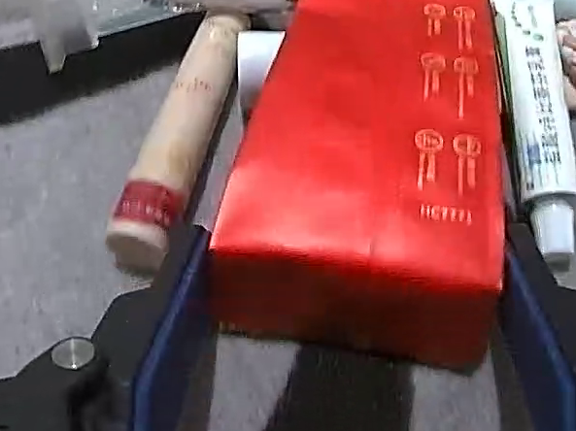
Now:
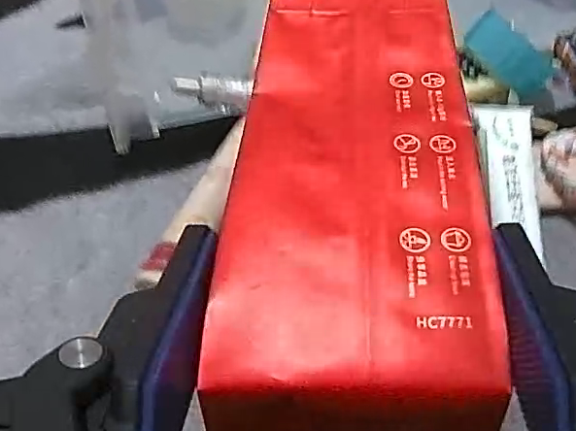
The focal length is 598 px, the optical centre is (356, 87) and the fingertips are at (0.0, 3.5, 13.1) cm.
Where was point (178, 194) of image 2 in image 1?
[131, 116]
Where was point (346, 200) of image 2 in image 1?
[367, 102]
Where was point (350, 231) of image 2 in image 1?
[368, 129]
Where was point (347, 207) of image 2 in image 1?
[367, 108]
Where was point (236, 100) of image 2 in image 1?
out of view
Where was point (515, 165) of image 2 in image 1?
[540, 58]
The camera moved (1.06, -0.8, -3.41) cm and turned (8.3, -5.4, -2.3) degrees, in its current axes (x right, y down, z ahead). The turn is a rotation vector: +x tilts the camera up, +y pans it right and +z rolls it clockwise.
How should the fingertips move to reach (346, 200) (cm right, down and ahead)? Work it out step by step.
Match in image 1: (367, 102)
Lens distortion: small
Without the rotation = (367, 102) rotated by (-8.3, 5.4, 2.3) degrees = (422, 192)
Shift in x = 422 - 346 = 76 px
Pixels from centre = 422 - 356 = 66 px
Depth = (focal length * move right - pixels from centre * move ahead) / shift = (598 * 1.06 - 66 * (-3.41)) / 76 = (633.88 - (-225.06)) / 76 = 858.94 / 76 = 11.3 cm
Right of the camera = (x - centre x) * depth / focal length = (346 - 356) * 11.3 / 598 = -0.2 cm
Down from the camera = (y - centre y) * depth / focal length = (200 - 87) * 11.3 / 598 = 2.1 cm
From the fingertips = (right, down, depth) - fingertips = (-0.2, 2.1, 11.3) - (0.0, 3.5, 13.1) = (-0.2, -1.4, -1.8) cm
Between the fingers? maybe
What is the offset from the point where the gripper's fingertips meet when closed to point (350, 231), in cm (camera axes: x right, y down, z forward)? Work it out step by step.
Match in image 1: (368, 129)
Lens distortion: small
Without the rotation = (368, 129) rotated by (-8.3, 5.4, 2.3) degrees = (422, 220)
Shift in x = 422 - 350 = 72 px
Pixels from centre = 422 - 356 = 66 px
Depth = (focal length * move right - pixels from centre * move ahead) / shift = (598 * 1.06 - 66 * (-3.41)) / 72 = (633.88 - (-225.06)) / 72 = 858.94 / 72 = 11.9 cm
Right of the camera = (x - centre x) * depth / focal length = (350 - 356) * 11.9 / 598 = -0.1 cm
Down from the camera = (y - centre y) * depth / focal length = (231 - 87) * 11.9 / 598 = 2.9 cm
From the fingertips = (right, down, depth) - fingertips = (-0.1, 2.9, 11.9) - (0.0, 3.5, 13.1) = (-0.1, -0.6, -1.2) cm
Between the fingers? yes
